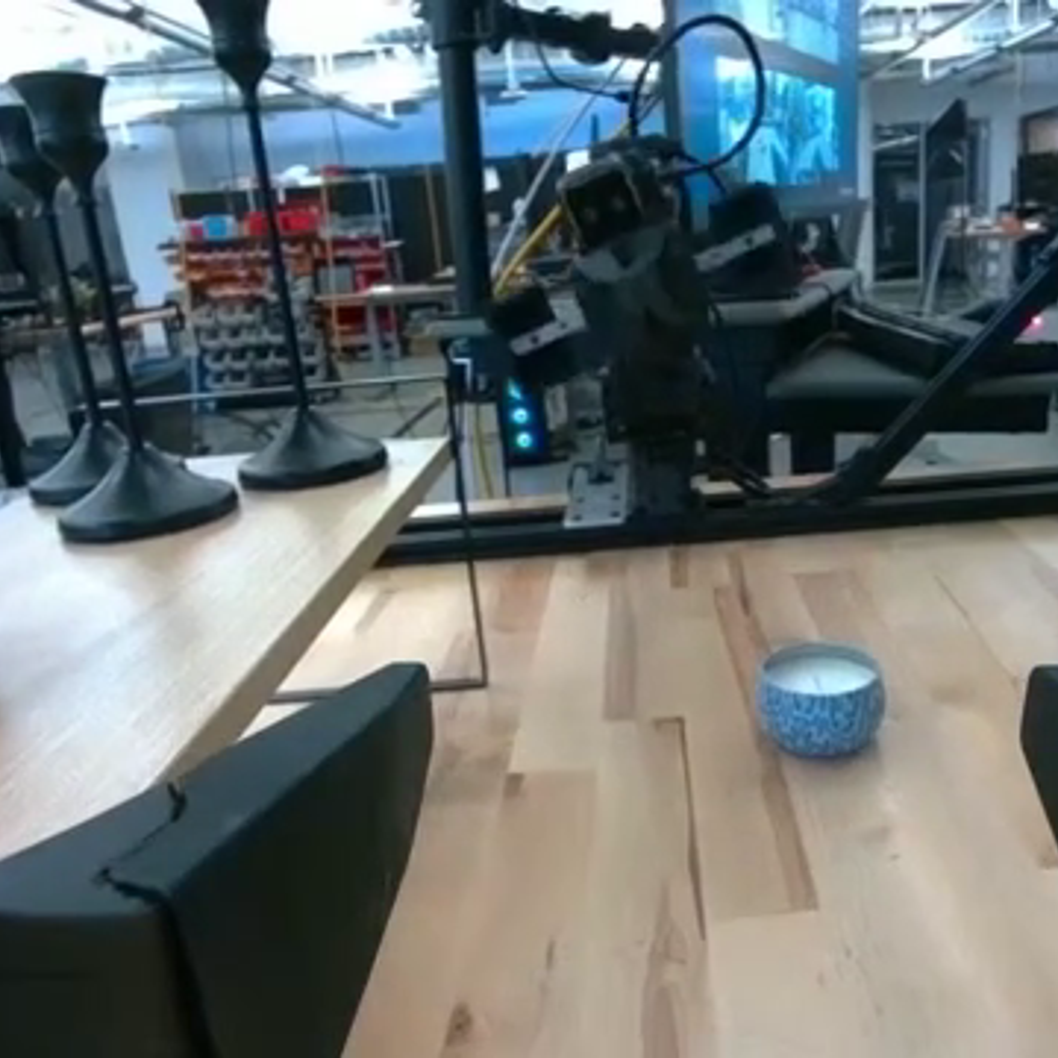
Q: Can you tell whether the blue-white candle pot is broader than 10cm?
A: No
